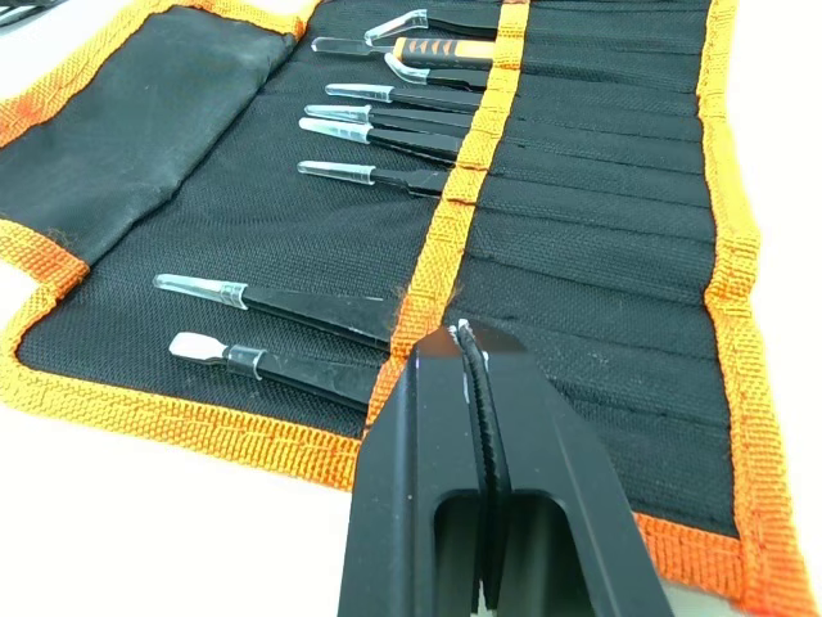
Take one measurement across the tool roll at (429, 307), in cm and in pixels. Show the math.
Physical size ≈ 17.1 cm
Endpoints: (27, 307), (721, 307)
Size in the image = 721 - 27 = 694 px
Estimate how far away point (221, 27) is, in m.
0.194
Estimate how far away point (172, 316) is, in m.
0.125
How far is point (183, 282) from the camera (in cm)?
12.8
